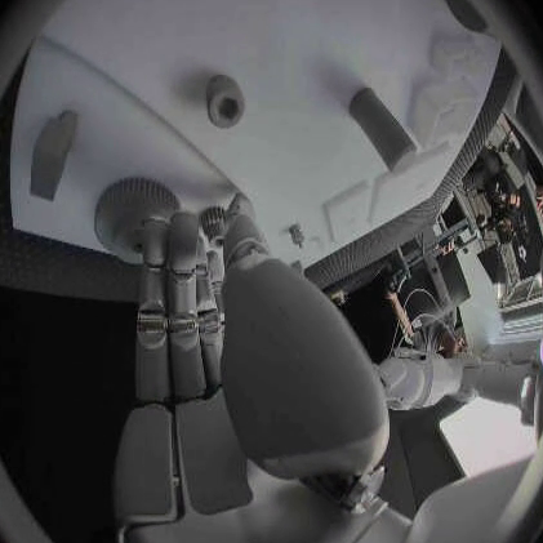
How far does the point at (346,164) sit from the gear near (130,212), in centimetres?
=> 15.3 centimetres.
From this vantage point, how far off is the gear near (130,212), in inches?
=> 3.1 inches.
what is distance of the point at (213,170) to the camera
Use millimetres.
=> 96 millimetres.
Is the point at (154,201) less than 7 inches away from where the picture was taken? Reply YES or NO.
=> YES.
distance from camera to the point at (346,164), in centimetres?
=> 12.4 centimetres.
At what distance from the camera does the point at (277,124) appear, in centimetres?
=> 7.8 centimetres.
